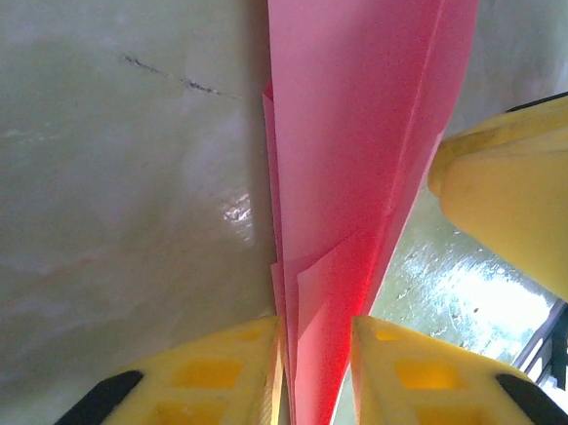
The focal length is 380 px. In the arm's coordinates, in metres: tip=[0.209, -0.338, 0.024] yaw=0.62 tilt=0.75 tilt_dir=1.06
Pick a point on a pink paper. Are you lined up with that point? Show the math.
Pink paper: at (372, 34)
Where the gripper would land if lowered straight down: (289, 293)
Gap right in the picture ≈ 0.029 m
Gap up in the picture ≈ 0.069 m
Picture right, in the arm's axes = (cos(yaw), sin(yaw)) = (cos(0.62), sin(0.62)) = (0.814, 0.581)
Picture up, in the arm's axes = (-sin(yaw), cos(yaw)) = (-0.581, 0.814)
Move = gap right * picture right + gap up * picture up = 0.029 * (0.814, 0.581) + 0.069 * (-0.581, 0.814) = (-0.016, 0.073) m
Target = tip + move = (0.209, -0.338) + (-0.016, 0.073) = (0.193, -0.265) m
Distance to move = sqrt((-0.016)^2 + 0.073^2) = 0.075 m
Lined up (within 0.02 m)? 0.075 >= 0.02, so no
